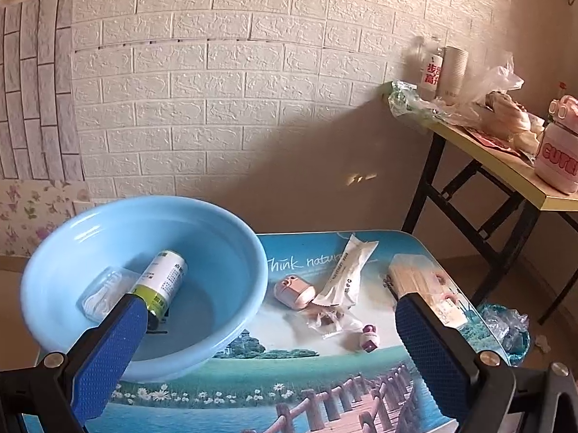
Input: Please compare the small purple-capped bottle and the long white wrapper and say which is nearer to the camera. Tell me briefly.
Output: The small purple-capped bottle is closest.
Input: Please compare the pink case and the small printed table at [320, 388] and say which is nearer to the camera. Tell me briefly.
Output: The small printed table is closest.
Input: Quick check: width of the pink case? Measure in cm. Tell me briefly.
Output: About 4.6 centimeters.
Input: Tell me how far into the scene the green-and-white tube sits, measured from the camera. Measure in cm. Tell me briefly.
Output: I'd say 31.0 centimeters.
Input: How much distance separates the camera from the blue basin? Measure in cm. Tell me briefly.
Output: Close to 24.7 centimeters.
